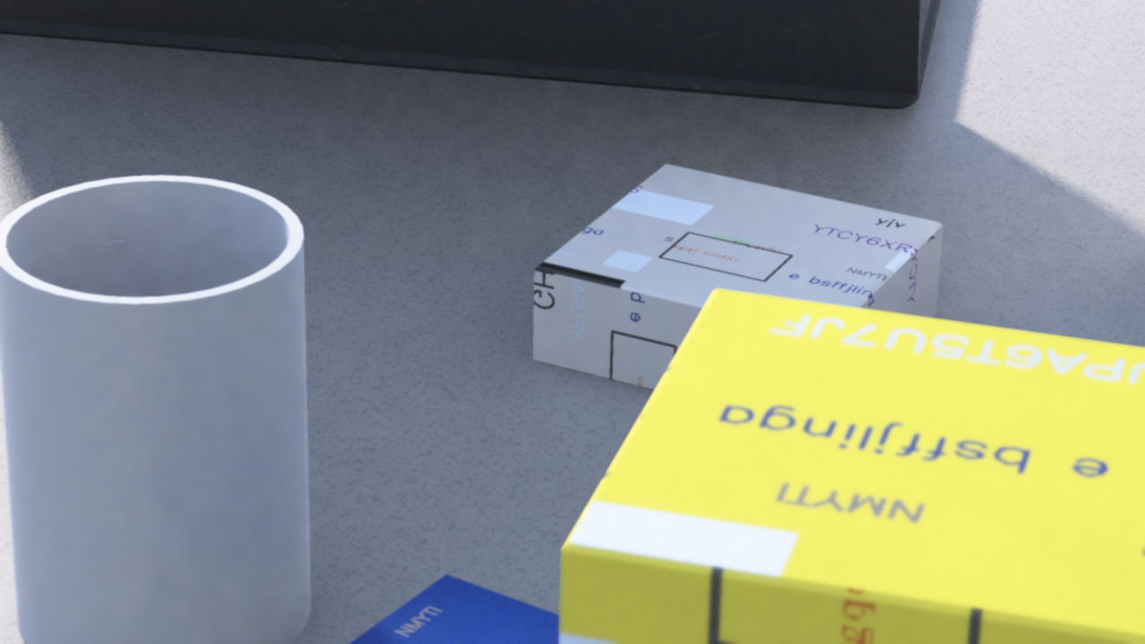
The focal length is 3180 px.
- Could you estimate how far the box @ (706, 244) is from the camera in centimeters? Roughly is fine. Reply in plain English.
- Around 87 cm.
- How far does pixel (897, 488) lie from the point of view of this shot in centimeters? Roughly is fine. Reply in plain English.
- Maybe 38 cm.
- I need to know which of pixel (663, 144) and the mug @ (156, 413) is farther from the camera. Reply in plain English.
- Pixel (663, 144) is further away.
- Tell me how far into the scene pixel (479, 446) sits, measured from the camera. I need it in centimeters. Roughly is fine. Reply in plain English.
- It's about 82 cm away.
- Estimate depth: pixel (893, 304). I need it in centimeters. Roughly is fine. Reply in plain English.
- About 86 cm.
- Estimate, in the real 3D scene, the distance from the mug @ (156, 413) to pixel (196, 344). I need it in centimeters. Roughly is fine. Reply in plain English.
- About 2 cm.
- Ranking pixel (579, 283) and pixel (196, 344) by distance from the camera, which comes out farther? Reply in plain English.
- Pixel (579, 283), I'd say.
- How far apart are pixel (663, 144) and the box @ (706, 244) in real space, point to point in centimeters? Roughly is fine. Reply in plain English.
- Somewhere around 14 cm.
